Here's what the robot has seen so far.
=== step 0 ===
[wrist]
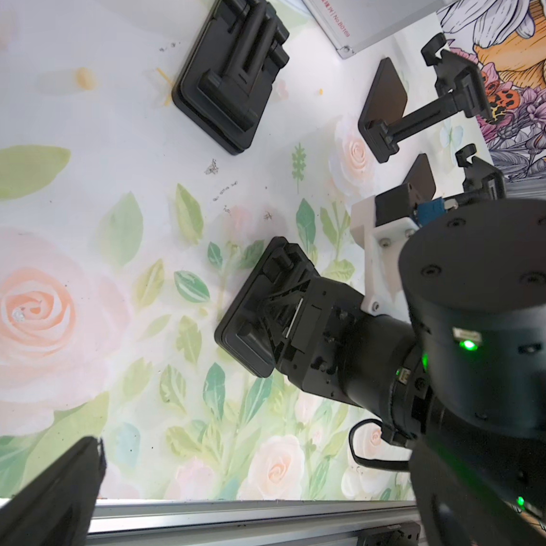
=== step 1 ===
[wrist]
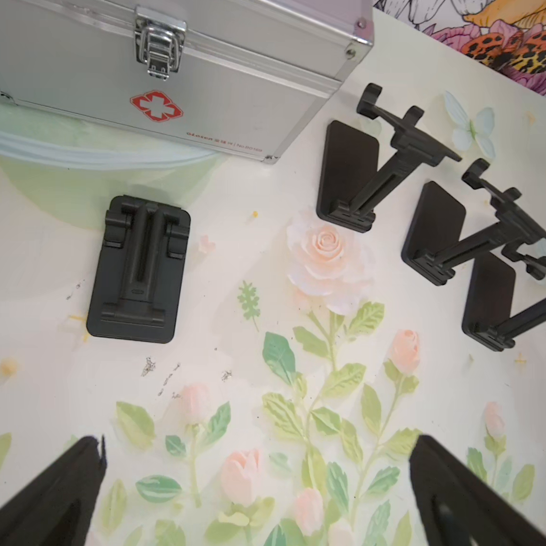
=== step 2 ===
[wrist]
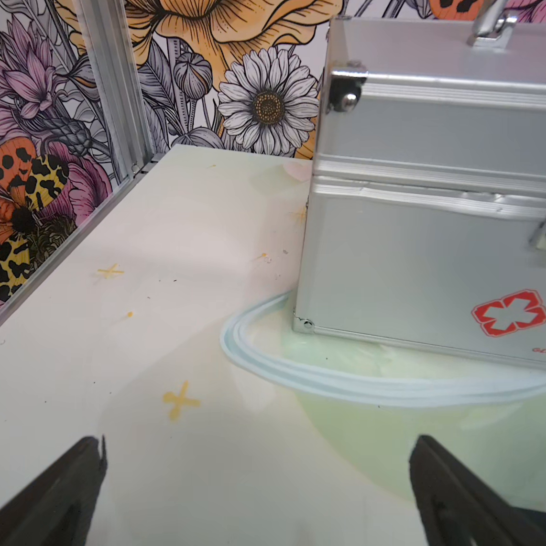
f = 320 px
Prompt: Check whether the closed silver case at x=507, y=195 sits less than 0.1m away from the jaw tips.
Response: No

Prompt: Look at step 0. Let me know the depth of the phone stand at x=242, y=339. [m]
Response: 0.277

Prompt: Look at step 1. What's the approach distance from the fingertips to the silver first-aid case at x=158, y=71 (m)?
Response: 0.192

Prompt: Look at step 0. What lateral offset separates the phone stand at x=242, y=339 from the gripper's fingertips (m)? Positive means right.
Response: -0.015

